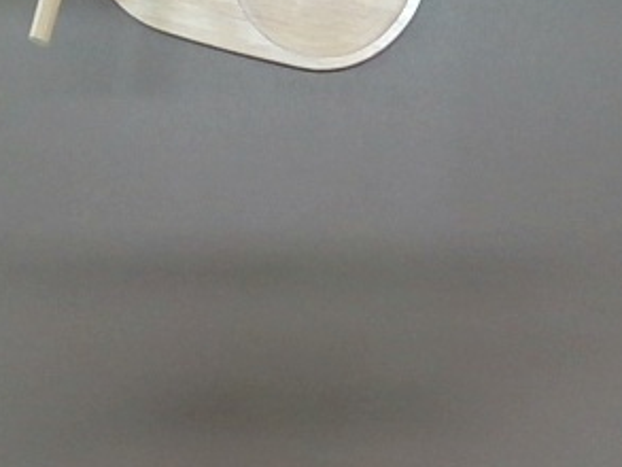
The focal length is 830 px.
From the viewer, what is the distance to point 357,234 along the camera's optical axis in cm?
58.1

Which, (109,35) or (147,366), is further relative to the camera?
(147,366)

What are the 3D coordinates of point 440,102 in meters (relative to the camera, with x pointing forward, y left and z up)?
(0.566, -0.087, 0.086)

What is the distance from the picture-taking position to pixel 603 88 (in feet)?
1.86

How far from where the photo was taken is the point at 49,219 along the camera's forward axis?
0.58m

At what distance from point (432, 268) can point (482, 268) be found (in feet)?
0.12

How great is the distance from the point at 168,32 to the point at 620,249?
1.127 ft

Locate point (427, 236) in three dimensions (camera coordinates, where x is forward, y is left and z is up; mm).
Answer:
(582, -82, -3)

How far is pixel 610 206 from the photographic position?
57.9 cm

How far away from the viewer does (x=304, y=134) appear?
569 mm

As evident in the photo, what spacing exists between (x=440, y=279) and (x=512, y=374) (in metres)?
0.09

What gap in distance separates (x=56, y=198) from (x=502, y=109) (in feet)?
1.02

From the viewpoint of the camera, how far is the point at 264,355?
59.5 centimetres

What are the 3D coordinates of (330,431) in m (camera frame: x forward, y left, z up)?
(0.606, -0.014, -0.149)

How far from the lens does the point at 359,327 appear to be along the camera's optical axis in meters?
0.59

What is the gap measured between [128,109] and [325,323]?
0.20 metres

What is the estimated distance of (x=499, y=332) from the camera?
0.59 m

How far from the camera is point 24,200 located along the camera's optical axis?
1.885 ft

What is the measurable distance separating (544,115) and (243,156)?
8.10 inches

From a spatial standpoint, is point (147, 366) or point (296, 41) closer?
point (296, 41)
